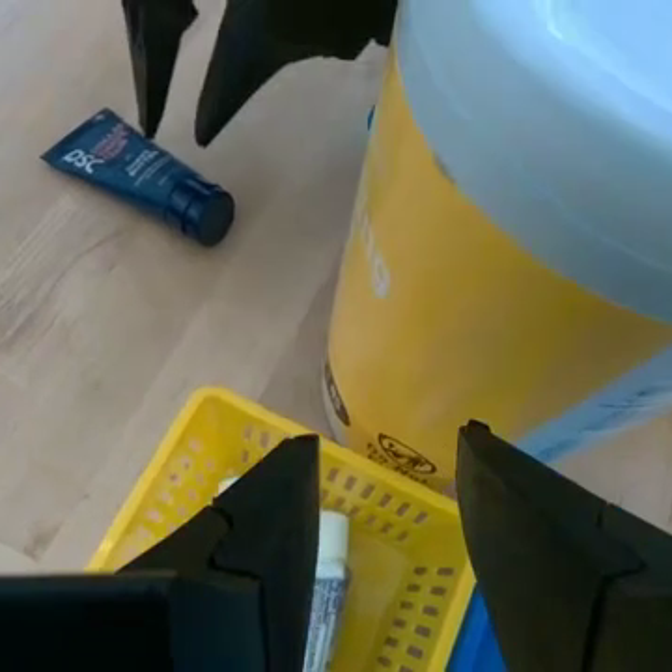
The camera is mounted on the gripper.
(1) Am I right that the dark blue tube is wider than 14 mm?
1) Yes 2) No
Solution: 1
(2) Estimate the distance that separates the yellow basket at column 407, row 557 and the white cap at column 333, row 521.
1) 72 mm 2) 37 mm 3) 102 mm 4) 52 mm
Solution: 2
(3) When you look at this photo, can you tell me which of the two, the white cap at column 333, row 521 or the dark blue tube, is positioned farther away from the camera that took it?
1) the white cap 2) the dark blue tube
Solution: 2
